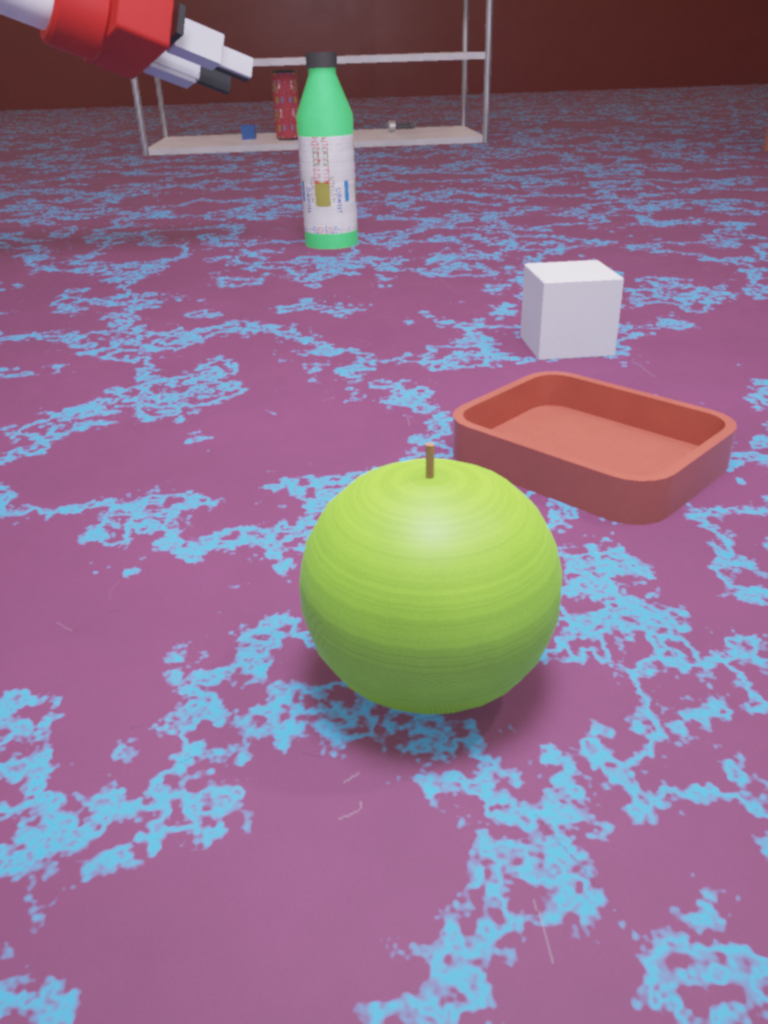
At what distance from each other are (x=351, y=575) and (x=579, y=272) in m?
0.373

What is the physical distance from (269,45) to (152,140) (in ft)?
5.417

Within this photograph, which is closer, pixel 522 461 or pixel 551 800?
pixel 551 800

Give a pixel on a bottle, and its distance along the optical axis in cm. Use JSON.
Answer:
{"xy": [326, 157], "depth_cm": 79.5}

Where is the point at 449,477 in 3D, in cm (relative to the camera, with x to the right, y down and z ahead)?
(1.8, -1.0, 22.9)

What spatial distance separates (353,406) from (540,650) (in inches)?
10.43

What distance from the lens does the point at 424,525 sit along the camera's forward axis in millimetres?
214

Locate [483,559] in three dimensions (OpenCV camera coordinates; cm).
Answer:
(2.6, 1.2, 21.1)

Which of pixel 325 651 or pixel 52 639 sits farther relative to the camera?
pixel 52 639

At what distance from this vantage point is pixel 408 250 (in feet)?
2.698

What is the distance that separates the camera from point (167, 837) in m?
0.213

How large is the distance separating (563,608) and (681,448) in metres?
0.149

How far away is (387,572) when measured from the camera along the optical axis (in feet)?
0.692

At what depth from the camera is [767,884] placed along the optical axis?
7.73 inches

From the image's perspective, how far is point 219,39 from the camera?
679 mm

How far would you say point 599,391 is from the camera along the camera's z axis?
16.95 inches

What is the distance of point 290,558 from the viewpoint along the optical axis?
0.329 meters

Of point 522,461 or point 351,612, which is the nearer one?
point 351,612
